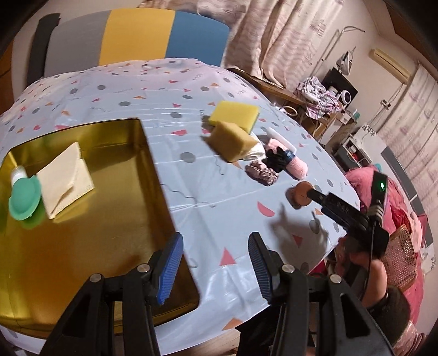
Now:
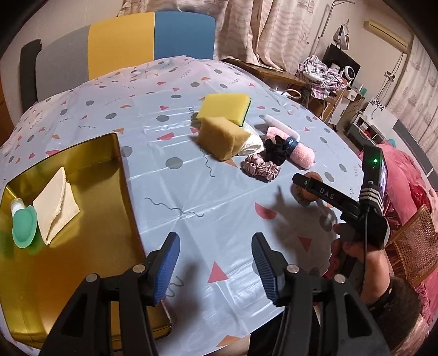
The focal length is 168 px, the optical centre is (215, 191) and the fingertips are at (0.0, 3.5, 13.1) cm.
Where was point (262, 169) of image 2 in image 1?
[265, 174]
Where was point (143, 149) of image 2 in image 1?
[159, 141]
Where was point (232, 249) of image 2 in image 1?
[240, 238]
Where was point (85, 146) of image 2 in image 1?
[102, 126]
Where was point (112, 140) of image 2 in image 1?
[133, 125]
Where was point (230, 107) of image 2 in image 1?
[241, 115]
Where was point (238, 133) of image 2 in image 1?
[249, 140]
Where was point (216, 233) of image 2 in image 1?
[225, 223]
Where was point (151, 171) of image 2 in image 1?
[167, 161]
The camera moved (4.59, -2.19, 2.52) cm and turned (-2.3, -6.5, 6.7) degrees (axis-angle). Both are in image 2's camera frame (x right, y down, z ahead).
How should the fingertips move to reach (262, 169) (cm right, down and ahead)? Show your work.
Match in image 1: (265, 174)
Lens distortion: small
Corrected for the turn = (265, 174) rotated by (2.3, 6.5, -6.7) degrees = (284, 159)
Shift in x = 284 − 262 = 22 px
Pixels from centre = 284 − 215 = 69 px
Depth = (focal length × move right − pixels from centre × move ahead) / shift = (168 × 4.59 − 69 × 2.52) / 22 = (771.12 − 173.88) / 22 = 597.24 / 22 = 27.1 cm
Right of the camera ≈ 7.9 cm
Down from the camera ≈ -3.6 cm
Offset = (right, down, depth) − fingertips = (7.9, -3.6, 27.1) − (0.0, 3.5, 13.1) = (7.9, -7.1, 14.0) cm
Between the fingers? no
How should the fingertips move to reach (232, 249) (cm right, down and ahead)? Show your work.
Match in image 1: (240, 238)
Lens distortion: small
Corrected for the turn = (240, 238) rotated by (2.3, 6.5, -6.7) degrees = (265, 228)
Shift in x = 265 − 232 = 33 px
Pixels from centre = 265 − 215 = 50 px
Depth = (focal length × move right − pixels from centre × move ahead) / shift = (168 × 4.59 − 50 × 2.52) / 33 = (771.12 − 126) / 33 = 645.12 / 33 = 19.5 cm
Right of the camera ≈ 2.1 cm
Down from the camera ≈ 7.0 cm
Offset = (right, down, depth) − fingertips = (2.1, 7.0, 19.5) − (0.0, 3.5, 13.1) = (2.1, 3.5, 6.4) cm
Between the fingers? no
